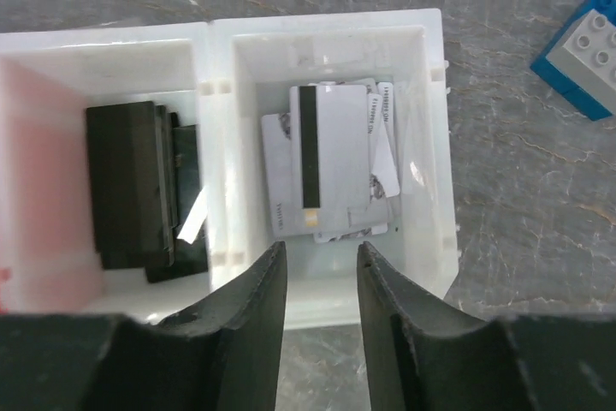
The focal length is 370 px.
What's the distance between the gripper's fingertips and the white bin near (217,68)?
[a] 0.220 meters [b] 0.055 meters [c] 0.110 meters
c
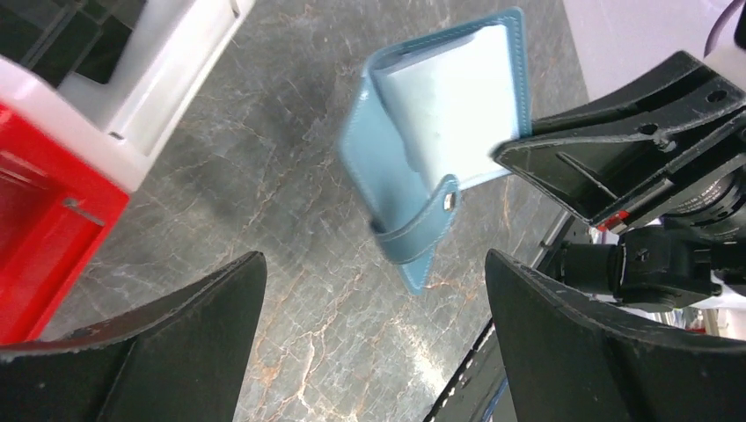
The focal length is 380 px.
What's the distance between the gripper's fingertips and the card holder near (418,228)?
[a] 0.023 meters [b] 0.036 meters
a
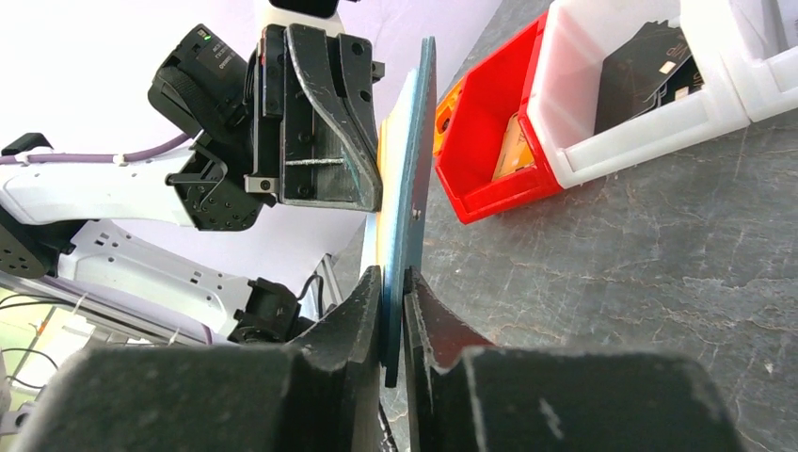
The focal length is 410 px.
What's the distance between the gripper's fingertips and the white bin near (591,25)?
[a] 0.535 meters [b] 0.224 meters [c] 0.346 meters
c
